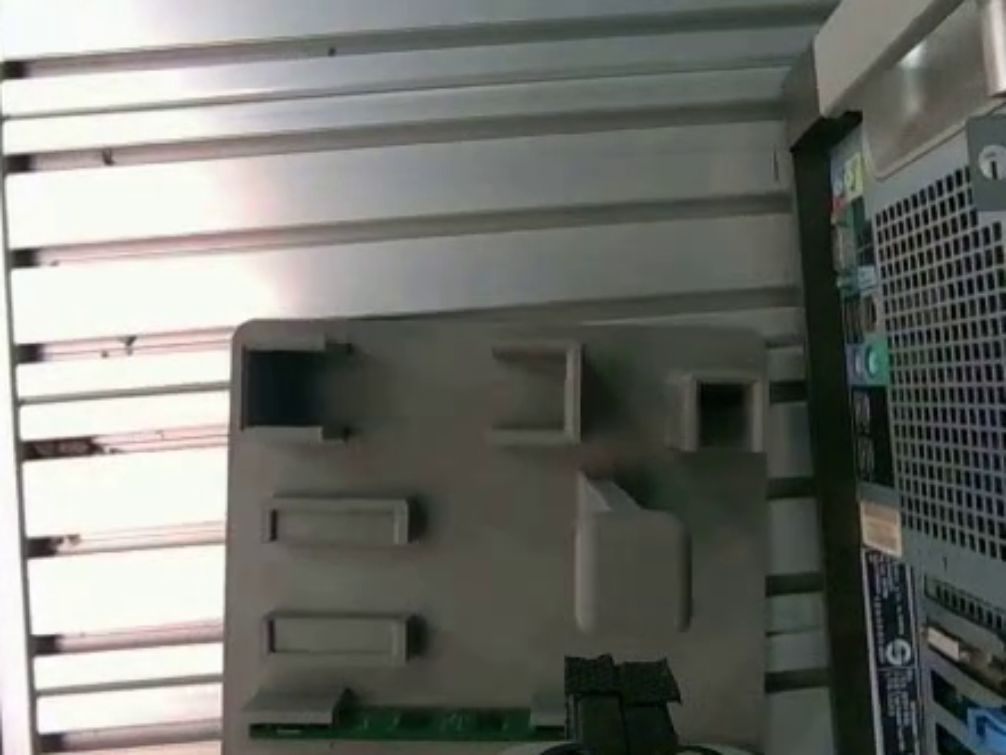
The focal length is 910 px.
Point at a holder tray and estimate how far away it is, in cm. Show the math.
Pixel: (495, 549)
Endpoints: (226, 570), (768, 570)
Size in the image = 768 − 226 = 542 px
Physical size ≈ 21.7 cm
Distance from the camera = focal length × physical size ÷ size in the image = 910 × 21.7 ÷ 542 = 36.4 cm
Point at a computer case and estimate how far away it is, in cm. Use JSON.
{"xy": [975, 369], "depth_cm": 25.4}
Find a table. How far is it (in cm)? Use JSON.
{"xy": [406, 48], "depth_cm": 37.7}
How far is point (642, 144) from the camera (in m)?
0.376
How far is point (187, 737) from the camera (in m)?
0.365
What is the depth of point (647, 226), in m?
0.375
